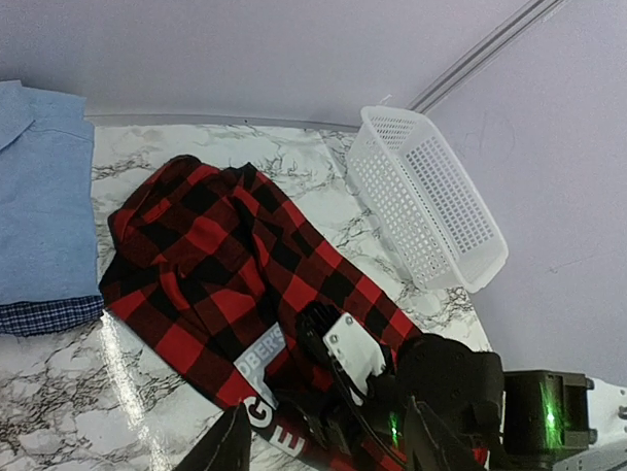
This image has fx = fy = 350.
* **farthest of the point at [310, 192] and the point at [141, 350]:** point at [310, 192]
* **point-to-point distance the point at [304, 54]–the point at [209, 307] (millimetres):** 367
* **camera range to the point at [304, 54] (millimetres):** 458
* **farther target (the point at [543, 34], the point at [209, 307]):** point at [543, 34]
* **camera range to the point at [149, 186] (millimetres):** 356
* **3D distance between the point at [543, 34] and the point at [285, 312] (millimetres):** 696
